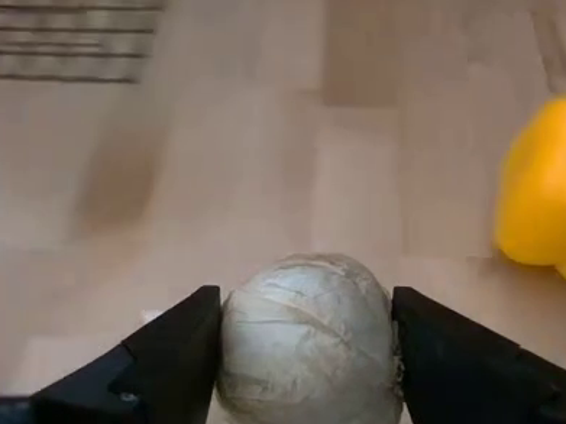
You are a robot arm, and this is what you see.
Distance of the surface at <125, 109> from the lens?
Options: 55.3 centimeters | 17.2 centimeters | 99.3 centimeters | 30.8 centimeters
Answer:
30.8 centimeters
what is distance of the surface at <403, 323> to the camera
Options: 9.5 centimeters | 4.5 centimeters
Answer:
9.5 centimeters
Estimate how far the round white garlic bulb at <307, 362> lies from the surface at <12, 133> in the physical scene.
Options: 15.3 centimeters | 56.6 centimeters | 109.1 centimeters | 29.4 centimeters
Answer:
29.4 centimeters
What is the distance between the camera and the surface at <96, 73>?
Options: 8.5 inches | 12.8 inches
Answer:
12.8 inches
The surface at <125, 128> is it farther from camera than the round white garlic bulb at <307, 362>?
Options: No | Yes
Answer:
Yes
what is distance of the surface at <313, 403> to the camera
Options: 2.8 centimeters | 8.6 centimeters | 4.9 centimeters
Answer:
8.6 centimeters
